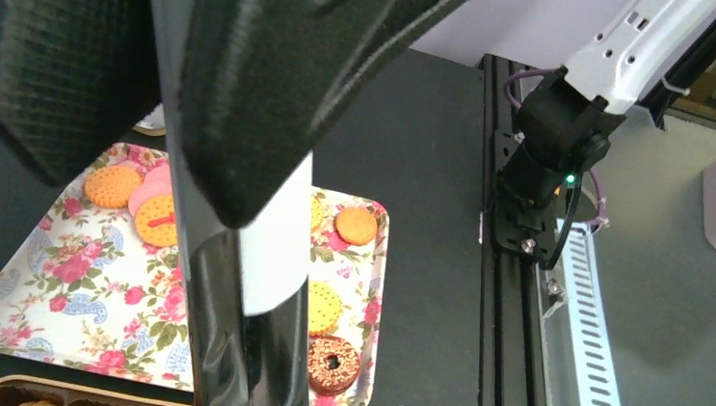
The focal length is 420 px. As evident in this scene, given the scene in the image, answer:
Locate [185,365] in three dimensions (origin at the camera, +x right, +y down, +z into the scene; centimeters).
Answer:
(-12.9, 12.1, 30.7)

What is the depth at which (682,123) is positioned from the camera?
0.694 metres

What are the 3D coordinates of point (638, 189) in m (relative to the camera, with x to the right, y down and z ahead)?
(0.374, -0.018, 0.559)

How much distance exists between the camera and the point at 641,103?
0.704 m

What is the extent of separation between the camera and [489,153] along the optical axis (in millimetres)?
545

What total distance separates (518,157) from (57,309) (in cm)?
45.4

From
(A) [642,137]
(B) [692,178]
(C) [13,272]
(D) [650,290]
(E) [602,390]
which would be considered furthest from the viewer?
(A) [642,137]

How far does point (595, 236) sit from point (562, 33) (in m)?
0.357

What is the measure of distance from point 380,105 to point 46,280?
410mm

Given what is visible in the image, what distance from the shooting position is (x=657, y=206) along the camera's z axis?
54.4cm

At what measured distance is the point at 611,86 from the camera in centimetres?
36.1

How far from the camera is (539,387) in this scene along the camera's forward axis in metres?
0.355

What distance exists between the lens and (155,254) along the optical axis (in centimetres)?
35.8

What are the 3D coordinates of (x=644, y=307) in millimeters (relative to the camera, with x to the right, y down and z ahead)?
(299, 109, 434)

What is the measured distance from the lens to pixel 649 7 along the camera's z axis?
332 millimetres

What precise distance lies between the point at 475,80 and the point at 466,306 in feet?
1.285

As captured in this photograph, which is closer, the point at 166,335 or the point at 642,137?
the point at 166,335

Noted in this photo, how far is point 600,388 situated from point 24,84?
44.3cm

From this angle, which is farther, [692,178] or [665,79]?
[665,79]

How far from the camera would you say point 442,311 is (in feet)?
1.264

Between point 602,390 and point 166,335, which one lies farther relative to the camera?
point 602,390

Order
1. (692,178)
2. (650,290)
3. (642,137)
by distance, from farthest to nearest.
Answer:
(642,137)
(692,178)
(650,290)

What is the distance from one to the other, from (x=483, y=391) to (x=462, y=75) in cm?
47.0
